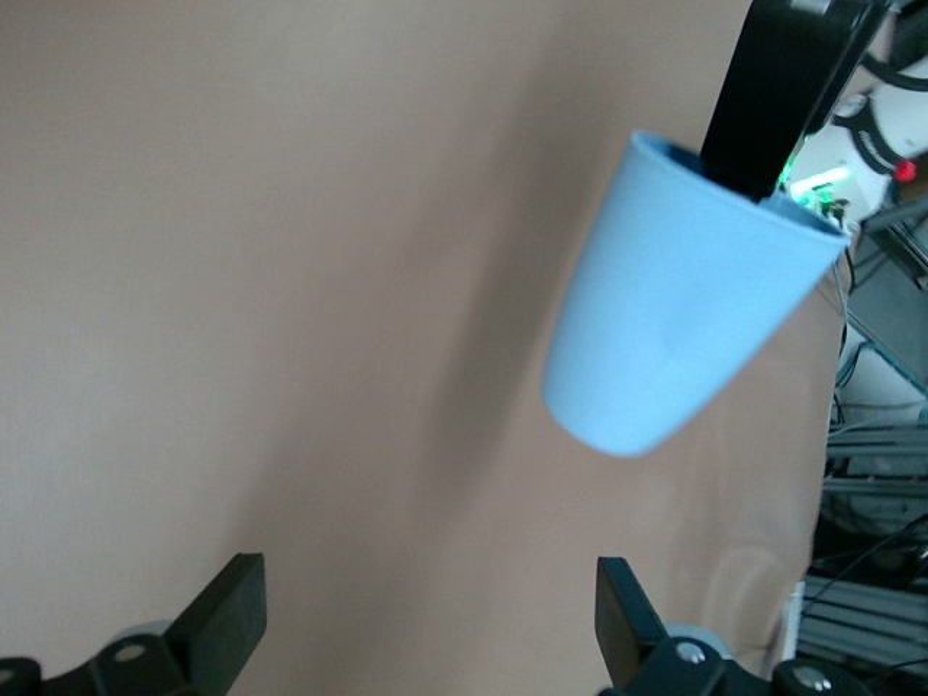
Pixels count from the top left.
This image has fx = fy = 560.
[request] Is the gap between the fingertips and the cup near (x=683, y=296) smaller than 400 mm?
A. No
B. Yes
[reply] B
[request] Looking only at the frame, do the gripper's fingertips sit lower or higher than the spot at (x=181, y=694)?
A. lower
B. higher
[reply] B
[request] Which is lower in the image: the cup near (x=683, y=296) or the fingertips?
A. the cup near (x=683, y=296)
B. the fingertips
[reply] B
